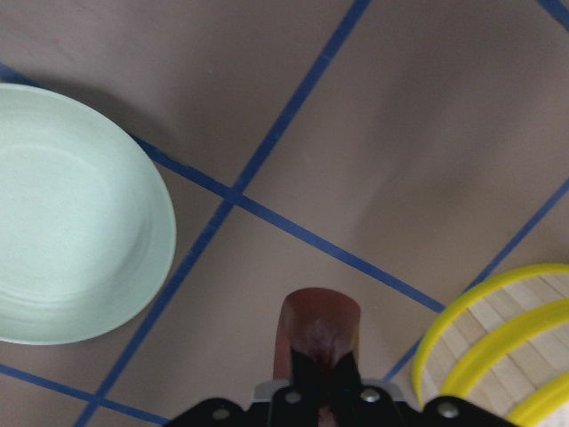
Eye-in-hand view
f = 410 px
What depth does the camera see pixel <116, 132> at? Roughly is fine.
About 0.27 m from the camera.
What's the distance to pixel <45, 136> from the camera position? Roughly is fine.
Depth: 0.28 m.
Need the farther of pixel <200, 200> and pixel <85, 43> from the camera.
I think pixel <200, 200>.
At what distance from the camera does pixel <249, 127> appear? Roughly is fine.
Approximately 0.30 m.
